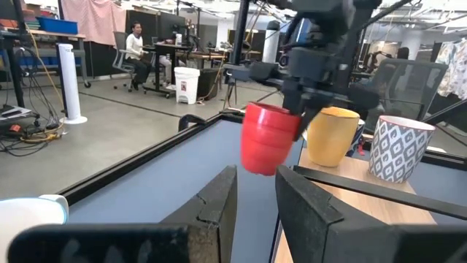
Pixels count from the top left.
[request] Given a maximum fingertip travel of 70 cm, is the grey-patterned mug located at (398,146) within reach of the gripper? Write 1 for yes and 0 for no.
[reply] 1
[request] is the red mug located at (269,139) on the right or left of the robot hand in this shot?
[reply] Right
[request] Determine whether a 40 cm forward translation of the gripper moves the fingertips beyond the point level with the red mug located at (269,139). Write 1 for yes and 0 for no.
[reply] 1
